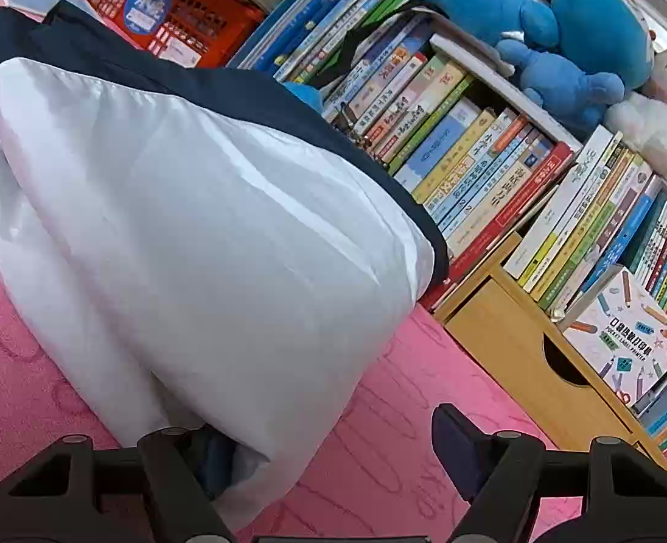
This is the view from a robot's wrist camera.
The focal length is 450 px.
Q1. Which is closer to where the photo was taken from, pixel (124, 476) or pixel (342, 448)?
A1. Pixel (124, 476).

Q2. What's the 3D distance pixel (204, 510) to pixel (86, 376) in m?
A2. It's about 0.071 meters.

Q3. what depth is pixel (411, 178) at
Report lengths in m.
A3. The depth is 0.478 meters.

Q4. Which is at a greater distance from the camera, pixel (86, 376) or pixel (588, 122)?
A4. I'd go with pixel (588, 122).

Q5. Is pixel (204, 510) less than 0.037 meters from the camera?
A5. No.

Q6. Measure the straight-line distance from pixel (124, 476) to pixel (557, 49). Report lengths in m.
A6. About 0.530 meters.

